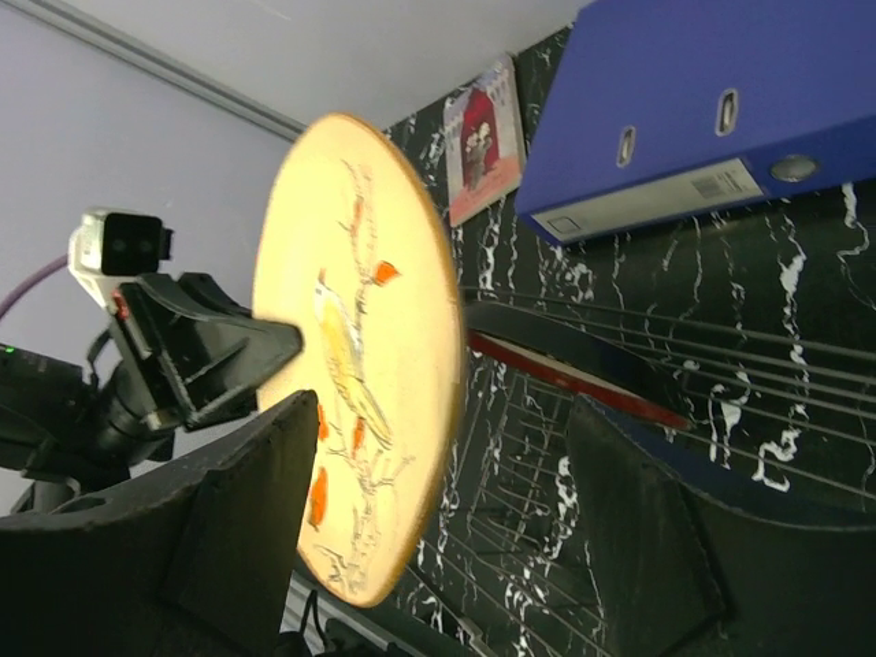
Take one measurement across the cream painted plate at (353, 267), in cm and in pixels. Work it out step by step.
Actual size ≈ 18.2 cm
Opposite edges: (347, 115), (375, 603)
Size in the image = √((375 − 347)² + (603 − 115)²) = 489 px
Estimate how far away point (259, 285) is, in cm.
30.4
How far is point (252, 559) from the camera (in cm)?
10.0
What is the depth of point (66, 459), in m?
0.353
